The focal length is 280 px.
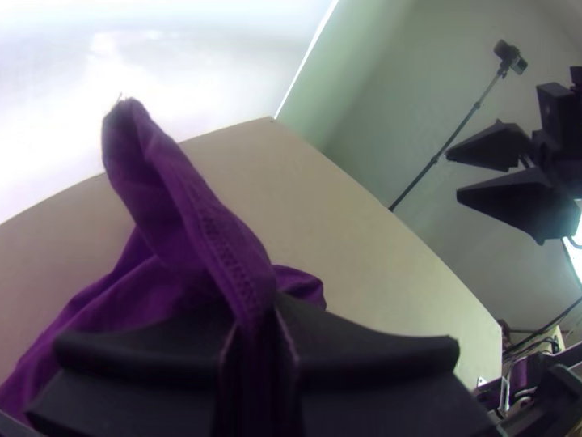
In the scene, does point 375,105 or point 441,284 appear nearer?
point 441,284

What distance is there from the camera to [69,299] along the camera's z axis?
182mm

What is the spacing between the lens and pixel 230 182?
14.97 inches

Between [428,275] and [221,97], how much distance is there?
0.583 metres

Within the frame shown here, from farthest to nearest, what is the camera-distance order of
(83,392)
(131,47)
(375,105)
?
(375,105) > (131,47) > (83,392)

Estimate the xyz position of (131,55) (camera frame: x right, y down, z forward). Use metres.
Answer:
(-0.234, -0.253, 0.320)

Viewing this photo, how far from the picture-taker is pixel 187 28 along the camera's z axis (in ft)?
1.224

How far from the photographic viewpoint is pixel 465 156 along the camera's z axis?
0.240 metres

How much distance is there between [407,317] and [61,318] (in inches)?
16.64

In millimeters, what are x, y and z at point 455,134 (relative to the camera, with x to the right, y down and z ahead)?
(983, -487, 1388)

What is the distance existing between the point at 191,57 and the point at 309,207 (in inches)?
13.75

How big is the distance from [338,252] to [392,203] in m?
1.501

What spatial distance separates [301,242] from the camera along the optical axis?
367mm

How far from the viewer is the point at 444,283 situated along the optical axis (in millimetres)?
478

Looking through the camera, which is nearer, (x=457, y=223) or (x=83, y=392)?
(x=83, y=392)

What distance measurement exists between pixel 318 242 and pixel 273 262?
8.6cm

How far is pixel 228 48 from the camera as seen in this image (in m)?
0.493

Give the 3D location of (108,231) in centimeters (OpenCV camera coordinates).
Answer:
(-18.8, 1.3, 24.4)

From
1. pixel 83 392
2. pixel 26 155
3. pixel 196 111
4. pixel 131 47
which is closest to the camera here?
pixel 83 392

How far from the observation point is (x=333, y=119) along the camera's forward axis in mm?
1534

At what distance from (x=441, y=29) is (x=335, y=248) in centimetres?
158.8

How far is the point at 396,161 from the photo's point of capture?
5.513 ft

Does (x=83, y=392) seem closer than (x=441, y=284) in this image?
Yes
